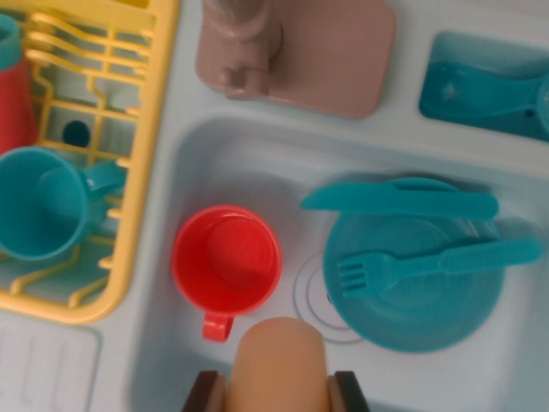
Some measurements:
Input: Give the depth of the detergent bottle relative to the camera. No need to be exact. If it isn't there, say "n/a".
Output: n/a
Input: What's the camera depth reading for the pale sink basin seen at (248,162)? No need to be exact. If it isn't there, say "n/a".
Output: around 31 centimeters
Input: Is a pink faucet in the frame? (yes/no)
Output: yes
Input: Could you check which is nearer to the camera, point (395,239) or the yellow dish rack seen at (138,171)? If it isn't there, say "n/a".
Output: the yellow dish rack seen at (138,171)
